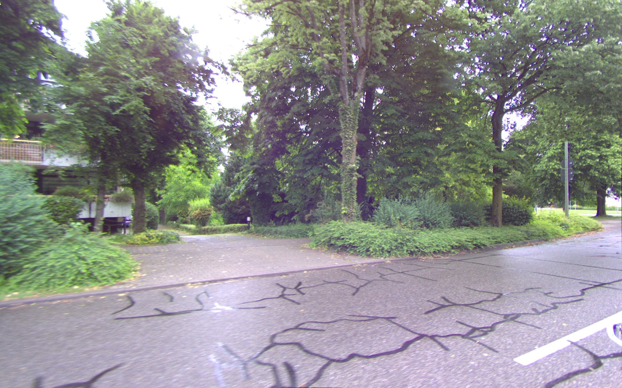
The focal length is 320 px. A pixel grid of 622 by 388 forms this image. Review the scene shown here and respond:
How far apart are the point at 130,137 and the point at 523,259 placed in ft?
40.5

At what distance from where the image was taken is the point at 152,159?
43.1 ft

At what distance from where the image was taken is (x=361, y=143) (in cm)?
1346

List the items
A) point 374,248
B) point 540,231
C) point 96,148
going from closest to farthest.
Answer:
point 374,248 → point 96,148 → point 540,231

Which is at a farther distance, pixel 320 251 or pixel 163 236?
pixel 163 236

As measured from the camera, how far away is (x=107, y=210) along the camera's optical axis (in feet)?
60.1

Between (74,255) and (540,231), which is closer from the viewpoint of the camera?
(74,255)

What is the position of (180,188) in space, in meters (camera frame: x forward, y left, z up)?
(36.12, 15.06, 0.85)

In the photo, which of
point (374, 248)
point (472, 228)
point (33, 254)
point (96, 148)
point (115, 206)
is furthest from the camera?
point (115, 206)

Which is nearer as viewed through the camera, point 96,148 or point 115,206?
point 96,148

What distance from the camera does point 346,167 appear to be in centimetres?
1005

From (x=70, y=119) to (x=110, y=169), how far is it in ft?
8.16

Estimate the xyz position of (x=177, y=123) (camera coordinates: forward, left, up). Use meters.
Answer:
(13.20, 5.64, 2.91)

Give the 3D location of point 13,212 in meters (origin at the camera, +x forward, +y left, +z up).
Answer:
(5.70, 5.37, -0.28)

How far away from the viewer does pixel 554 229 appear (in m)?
15.5

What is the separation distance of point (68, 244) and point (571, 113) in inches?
791

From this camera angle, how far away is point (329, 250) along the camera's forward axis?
988 cm

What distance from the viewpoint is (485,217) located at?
15.7 m

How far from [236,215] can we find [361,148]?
13.3 m

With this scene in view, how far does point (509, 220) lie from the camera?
15188 mm

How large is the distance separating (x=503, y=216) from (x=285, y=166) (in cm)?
1230

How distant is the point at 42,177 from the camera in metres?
19.4

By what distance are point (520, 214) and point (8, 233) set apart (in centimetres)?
1783
